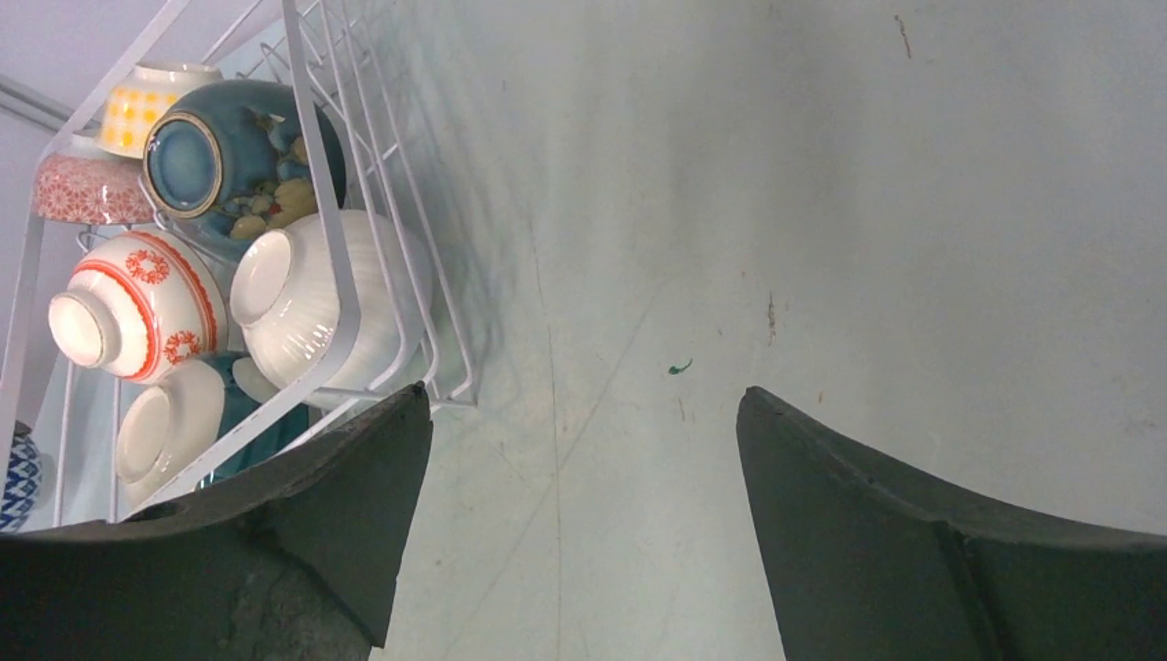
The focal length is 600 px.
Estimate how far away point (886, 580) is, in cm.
7.6
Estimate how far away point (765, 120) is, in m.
0.287
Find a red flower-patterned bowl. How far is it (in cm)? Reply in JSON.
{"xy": [87, 192], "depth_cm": 43.6}
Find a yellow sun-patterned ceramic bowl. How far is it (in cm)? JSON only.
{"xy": [160, 81], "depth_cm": 42.0}
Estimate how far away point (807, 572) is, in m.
0.103
